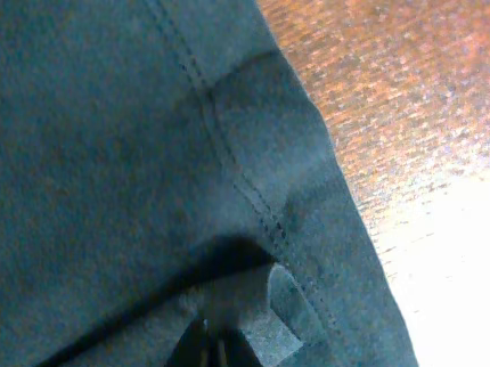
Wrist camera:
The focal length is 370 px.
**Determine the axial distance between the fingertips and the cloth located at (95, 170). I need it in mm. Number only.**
30

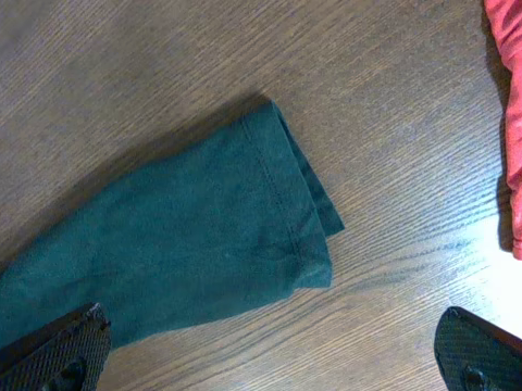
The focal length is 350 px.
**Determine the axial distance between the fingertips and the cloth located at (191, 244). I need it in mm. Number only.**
155

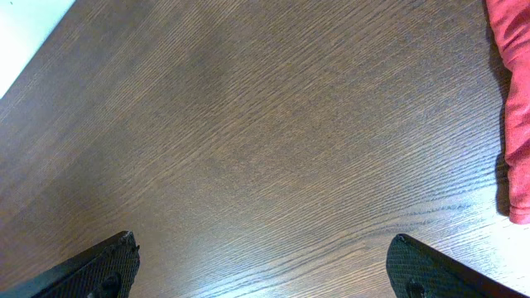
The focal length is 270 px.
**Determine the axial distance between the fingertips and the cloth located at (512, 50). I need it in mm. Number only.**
141

